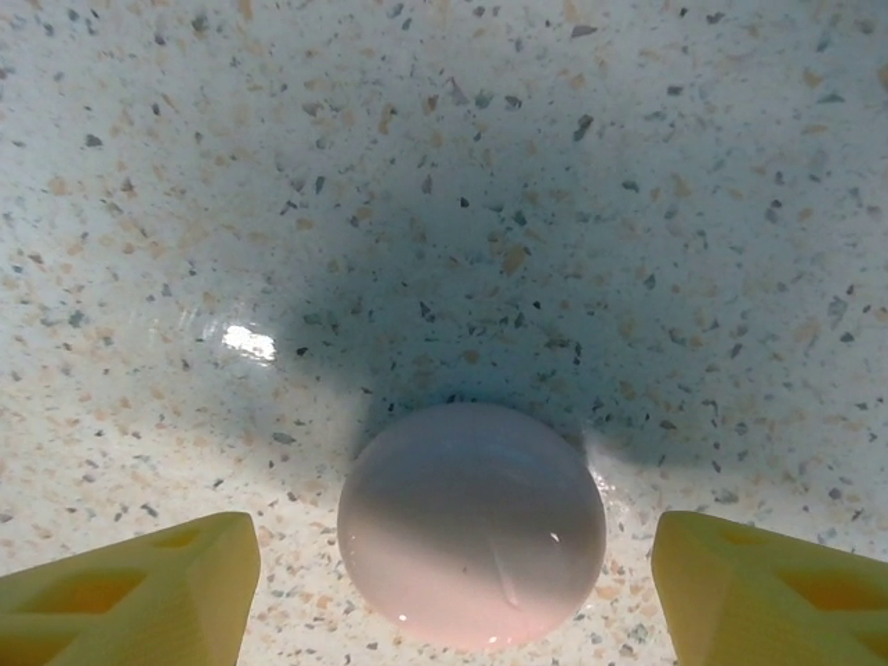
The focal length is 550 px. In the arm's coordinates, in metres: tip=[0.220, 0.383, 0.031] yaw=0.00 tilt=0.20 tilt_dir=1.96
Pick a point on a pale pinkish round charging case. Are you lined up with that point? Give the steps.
Pale pinkish round charging case: pixel (473, 512)
Spot straight below the gripper: (454, 535)
Offset right in the picture ≈ 0.004 m
Offset up in the picture ≈ 0.005 m
Picture right, in the arm's axes = (cos(yaw), sin(yaw)) = (cos(0.00), sin(0.00)) = (1.000, 0.000)
Picture up, in the arm's axes = (-sin(yaw), cos(yaw)) = (0.000, 1.000)
Move = offset right × picture right + offset up × picture up = 0.004 × (1.000, 0.000) + 0.005 × (0.000, 1.000) = (0.004, 0.005) m
Target = tip + move = (0.220, 0.383) + (0.004, 0.005) = (0.224, 0.388) m
Distance to move = √(0.004² + 0.005²) = 0.006 m
Lined up (within 0.02 m)? 0.006 < 0.02, so yes
